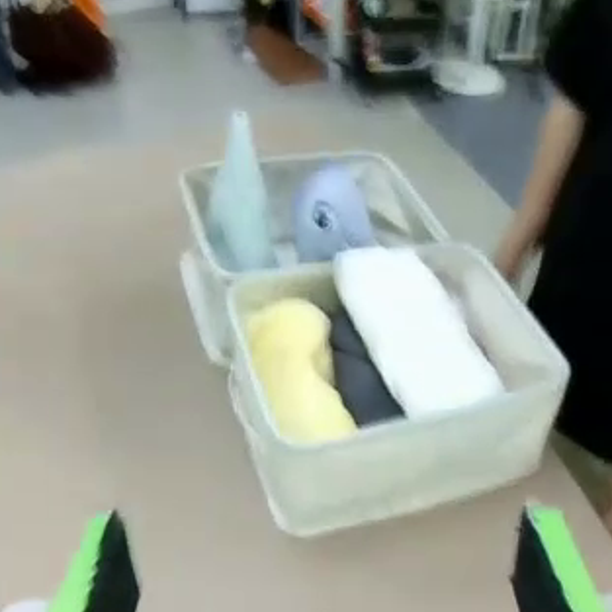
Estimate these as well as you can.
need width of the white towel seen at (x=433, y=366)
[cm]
9.8 cm
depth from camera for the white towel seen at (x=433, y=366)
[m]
0.630 m
